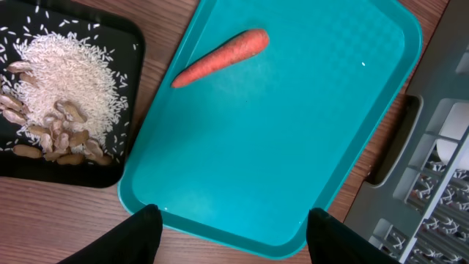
If the image were rotated a full 360 degrees, which side would the black tray @ (119, 32) be on, left or right?
1) left
2) right
1
From the camera's view, if the gripper moved a little leftward, would the space between it and the rice @ (72, 74) get larger or smaller?
1) larger
2) smaller
2
Which side of the carrot @ (250, 42), right or left as the camera sees it, would you poke so that it slides farther from the rice @ (72, 74)?
1) right
2) left
2
Suppose the black tray @ (119, 32) gets flicked horizontally so it crosses the whole picture before leaving. Does it go right or left?
1) left
2) right
2
